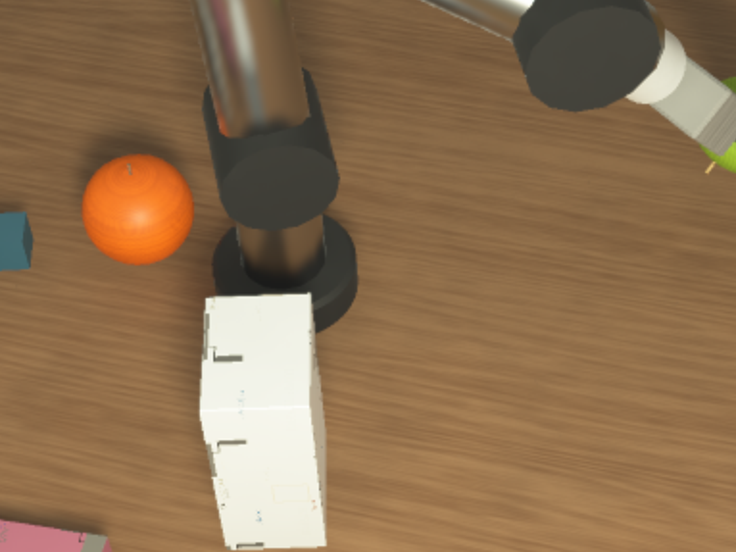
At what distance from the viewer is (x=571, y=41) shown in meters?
1.050

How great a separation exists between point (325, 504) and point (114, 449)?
160mm

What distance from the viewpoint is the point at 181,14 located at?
1577 millimetres

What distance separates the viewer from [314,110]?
124.1 centimetres

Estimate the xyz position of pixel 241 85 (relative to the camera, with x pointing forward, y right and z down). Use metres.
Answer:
(1.170, -0.081, -0.122)

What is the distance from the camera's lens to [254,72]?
3.808ft

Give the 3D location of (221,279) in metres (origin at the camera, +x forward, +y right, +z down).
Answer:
(1.335, -0.107, 0.003)

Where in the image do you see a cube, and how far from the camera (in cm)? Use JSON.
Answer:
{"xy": [6, 241], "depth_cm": 137.4}

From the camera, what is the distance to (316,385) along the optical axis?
1.181 meters

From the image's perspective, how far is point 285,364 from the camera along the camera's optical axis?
112.4 cm

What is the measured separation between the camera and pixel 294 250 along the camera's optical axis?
4.256 feet

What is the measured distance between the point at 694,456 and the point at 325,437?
256 millimetres

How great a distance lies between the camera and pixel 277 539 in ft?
3.990
